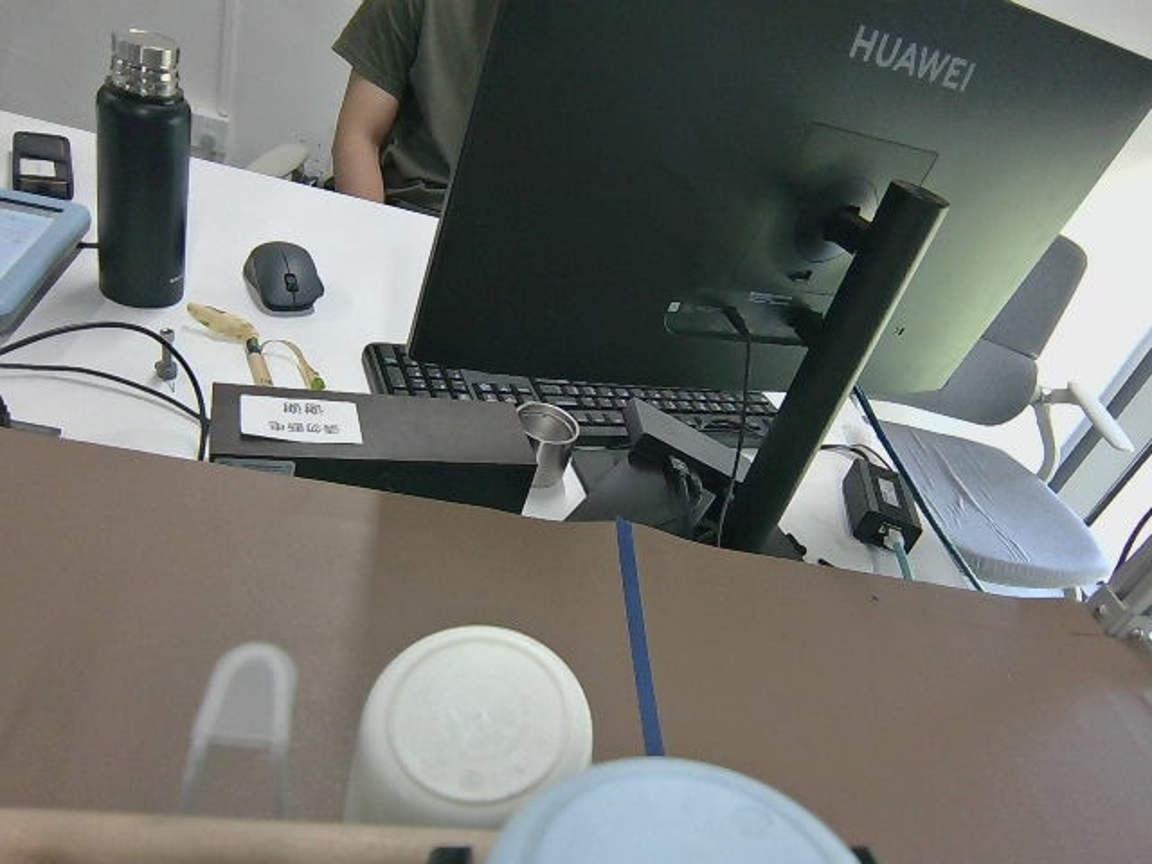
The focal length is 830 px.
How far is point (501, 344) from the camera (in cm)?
57.1
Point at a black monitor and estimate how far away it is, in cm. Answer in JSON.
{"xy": [670, 153], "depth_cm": 50.9}
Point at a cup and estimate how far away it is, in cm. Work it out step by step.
Pixel: (549, 427)
Edges: (544, 404), (561, 478)
Span in the image = √((561 − 544)² + (478 − 404)²) = 76 px
True span ≈ 6.6 cm
Distance from the camera = focal length × true span ÷ span in the image = 830 × 6.6 ÷ 76 = 72.1 cm
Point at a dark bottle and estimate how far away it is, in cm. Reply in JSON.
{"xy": [141, 108], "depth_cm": 66.0}
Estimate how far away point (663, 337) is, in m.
0.608
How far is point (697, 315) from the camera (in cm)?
60.7
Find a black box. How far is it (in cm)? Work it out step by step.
Pixel: (429, 449)
Edges: (213, 409), (534, 462)
Span in the image = √((534 − 213)² + (462 − 409)²) = 325 px
True span ≈ 22.7 cm
Distance from the camera = focal length × true span ÷ span in the image = 830 × 22.7 ÷ 325 = 58.0 cm
